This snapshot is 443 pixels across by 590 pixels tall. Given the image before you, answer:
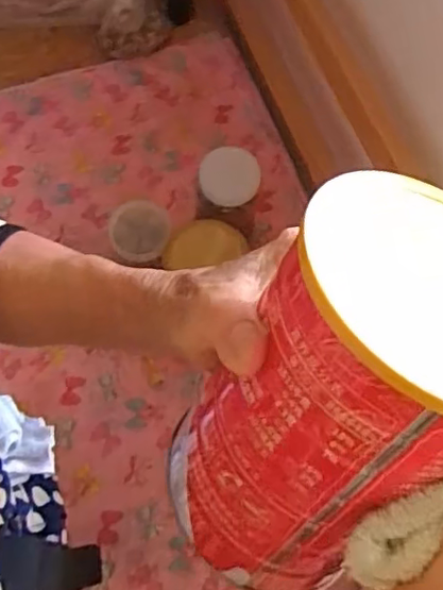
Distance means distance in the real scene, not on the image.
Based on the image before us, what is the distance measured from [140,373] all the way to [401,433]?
0.644 m

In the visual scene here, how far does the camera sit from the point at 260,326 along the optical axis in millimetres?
233

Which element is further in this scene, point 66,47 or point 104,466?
point 66,47

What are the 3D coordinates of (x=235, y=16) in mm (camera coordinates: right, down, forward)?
(21, -430, 955)

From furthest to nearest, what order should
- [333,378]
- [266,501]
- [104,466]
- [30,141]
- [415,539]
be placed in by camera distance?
1. [30,141]
2. [104,466]
3. [266,501]
4. [415,539]
5. [333,378]

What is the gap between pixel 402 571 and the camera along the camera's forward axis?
0.235 m

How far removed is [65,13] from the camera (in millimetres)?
972

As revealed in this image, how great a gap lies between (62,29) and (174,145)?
285mm

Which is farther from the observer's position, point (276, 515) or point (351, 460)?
point (276, 515)

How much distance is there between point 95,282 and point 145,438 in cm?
49.1

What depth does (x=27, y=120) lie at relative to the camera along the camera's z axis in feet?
3.086

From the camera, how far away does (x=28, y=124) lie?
0.938m

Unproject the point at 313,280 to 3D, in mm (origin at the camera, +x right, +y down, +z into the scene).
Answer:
(29, -5, 205)

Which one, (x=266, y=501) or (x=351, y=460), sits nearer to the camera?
(x=351, y=460)

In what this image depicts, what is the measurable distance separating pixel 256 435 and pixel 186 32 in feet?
2.883

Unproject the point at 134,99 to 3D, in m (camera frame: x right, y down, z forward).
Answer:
(-0.133, -0.298, 0.961)

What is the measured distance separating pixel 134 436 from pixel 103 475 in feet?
0.174

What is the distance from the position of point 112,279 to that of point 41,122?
0.680 m

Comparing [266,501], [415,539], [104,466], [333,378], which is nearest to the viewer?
[333,378]

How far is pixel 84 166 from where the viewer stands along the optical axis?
933 millimetres

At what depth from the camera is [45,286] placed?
1.190 feet

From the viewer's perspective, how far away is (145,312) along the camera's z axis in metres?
0.327

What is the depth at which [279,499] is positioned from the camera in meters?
0.258
